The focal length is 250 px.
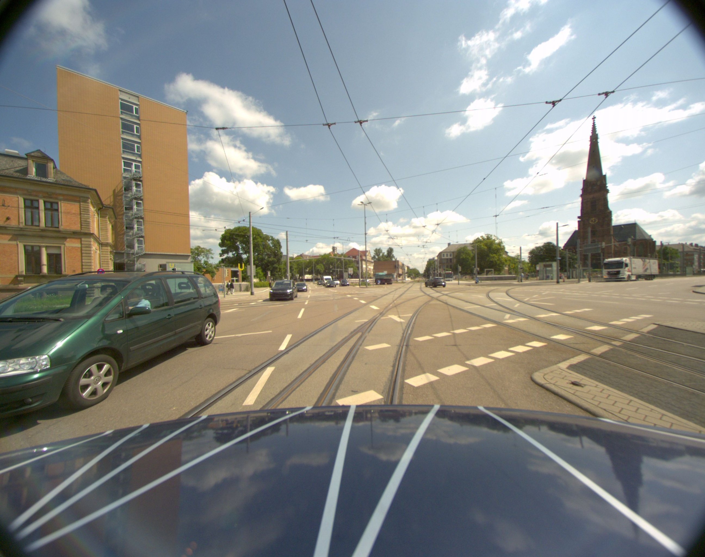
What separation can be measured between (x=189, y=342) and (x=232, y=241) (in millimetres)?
83122

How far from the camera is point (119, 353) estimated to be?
3.52 metres

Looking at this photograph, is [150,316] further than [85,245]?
No

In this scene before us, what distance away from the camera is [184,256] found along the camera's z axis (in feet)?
173

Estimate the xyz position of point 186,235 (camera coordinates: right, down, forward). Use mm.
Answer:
(-35528, -9792, 52506)

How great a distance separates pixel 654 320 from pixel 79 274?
39819 millimetres

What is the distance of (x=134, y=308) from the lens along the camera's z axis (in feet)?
14.3

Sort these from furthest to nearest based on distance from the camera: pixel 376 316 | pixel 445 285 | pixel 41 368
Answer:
pixel 445 285
pixel 376 316
pixel 41 368

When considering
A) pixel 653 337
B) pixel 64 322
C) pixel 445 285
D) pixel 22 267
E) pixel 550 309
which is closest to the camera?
pixel 64 322

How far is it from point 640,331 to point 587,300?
10.9m

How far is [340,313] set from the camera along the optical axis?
38.2 ft

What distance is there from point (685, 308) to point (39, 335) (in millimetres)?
21564

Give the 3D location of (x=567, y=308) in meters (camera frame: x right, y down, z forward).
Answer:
(10.86, 1.36, 12.58)

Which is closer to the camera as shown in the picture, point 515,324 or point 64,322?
point 64,322

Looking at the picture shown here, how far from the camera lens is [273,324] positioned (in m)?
9.26

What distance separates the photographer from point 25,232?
2158 cm

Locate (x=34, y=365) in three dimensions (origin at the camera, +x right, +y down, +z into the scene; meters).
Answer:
(-3.48, 0.92, 2.70)

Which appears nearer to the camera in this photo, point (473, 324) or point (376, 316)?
point (473, 324)

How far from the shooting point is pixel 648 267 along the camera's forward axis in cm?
4360

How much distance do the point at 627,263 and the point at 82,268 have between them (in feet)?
233

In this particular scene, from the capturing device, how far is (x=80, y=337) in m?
3.08

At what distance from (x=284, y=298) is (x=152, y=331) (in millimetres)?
14663

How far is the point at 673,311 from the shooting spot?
35.6 ft
